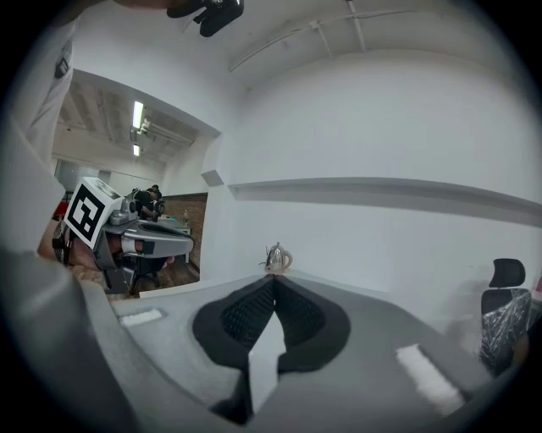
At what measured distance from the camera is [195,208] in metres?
2.047

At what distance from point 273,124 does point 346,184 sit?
0.808 metres

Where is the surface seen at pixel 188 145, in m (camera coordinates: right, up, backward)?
(-2.058, 1.637, -2.502)

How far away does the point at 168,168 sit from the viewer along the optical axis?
3811 mm

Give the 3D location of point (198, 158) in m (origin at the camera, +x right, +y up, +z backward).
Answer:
(-1.388, 1.004, -2.031)

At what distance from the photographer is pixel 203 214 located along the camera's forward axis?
1.841m

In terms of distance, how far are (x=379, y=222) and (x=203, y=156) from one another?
244.6 centimetres

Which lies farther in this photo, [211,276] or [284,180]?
[211,276]

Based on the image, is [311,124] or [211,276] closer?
[311,124]

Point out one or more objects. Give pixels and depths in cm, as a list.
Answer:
- kettle [276,256]: 87.7 cm

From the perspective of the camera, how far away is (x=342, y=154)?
665mm

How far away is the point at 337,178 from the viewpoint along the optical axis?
0.683 metres

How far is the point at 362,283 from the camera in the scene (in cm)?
64.2

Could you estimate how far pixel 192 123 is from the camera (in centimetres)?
104.7

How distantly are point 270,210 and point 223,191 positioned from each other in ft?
1.836

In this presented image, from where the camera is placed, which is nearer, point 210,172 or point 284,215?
point 284,215

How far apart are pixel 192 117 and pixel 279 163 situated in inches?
40.85

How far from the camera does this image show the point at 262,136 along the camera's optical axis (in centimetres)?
106.5
